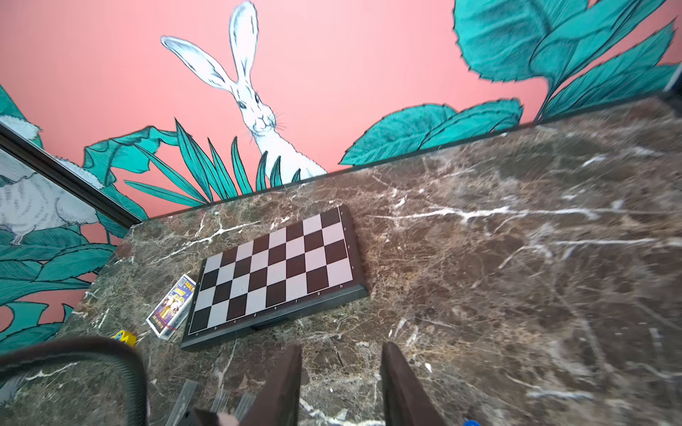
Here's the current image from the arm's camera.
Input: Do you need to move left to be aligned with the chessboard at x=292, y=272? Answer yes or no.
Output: yes
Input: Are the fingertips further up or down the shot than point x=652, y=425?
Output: Up.
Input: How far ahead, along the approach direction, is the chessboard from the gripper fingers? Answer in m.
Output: 0.216 meters.
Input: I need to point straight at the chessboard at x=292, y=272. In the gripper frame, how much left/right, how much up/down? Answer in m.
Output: Left by 0.068 meters, then down by 0.133 meters.
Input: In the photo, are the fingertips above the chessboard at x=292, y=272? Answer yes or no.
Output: No.
